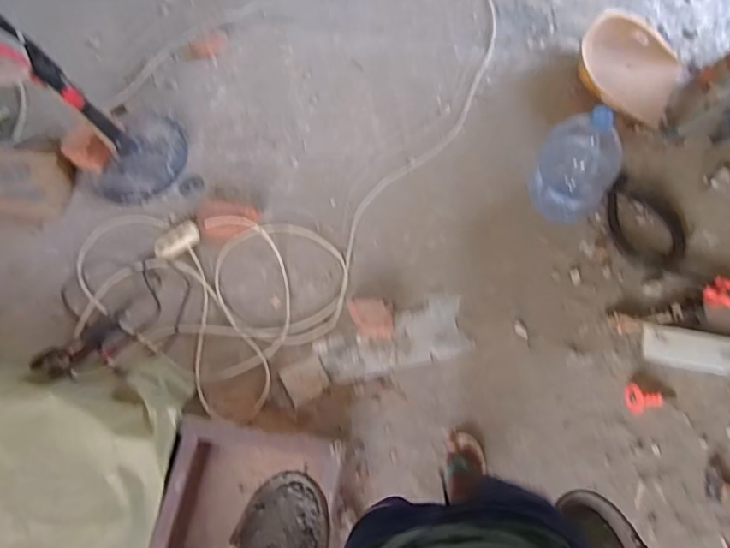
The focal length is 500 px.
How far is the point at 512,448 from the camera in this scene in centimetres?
144.7

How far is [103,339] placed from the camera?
1618 millimetres

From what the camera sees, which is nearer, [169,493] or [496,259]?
[169,493]

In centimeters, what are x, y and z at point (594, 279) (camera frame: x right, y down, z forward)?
(77.0, 1.8, 161.2)

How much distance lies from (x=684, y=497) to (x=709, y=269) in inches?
28.46

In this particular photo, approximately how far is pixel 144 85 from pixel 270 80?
46.0 centimetres

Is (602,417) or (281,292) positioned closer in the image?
(602,417)

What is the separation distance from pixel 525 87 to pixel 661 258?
0.764 meters

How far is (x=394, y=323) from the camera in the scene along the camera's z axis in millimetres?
1592

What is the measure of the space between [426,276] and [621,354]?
66.5 cm

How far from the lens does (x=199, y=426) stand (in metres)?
1.413

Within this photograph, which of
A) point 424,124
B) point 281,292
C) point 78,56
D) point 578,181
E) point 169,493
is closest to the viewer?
point 169,493

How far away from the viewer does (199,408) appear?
1.524 metres

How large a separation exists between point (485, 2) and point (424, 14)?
0.857 ft

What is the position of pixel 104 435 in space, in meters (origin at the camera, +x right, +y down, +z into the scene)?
(-0.663, 0.414, 1.356)

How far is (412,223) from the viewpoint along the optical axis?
5.600 feet

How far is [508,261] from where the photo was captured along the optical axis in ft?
5.348

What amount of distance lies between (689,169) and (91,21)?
2393 millimetres

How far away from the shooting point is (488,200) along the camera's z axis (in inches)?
66.40

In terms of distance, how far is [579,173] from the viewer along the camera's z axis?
4.830ft

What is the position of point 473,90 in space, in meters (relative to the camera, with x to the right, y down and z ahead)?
(0.412, -0.692, 1.855)

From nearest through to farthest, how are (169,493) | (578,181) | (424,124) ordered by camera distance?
1. (169,493)
2. (578,181)
3. (424,124)

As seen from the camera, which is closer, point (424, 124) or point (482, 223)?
point (482, 223)
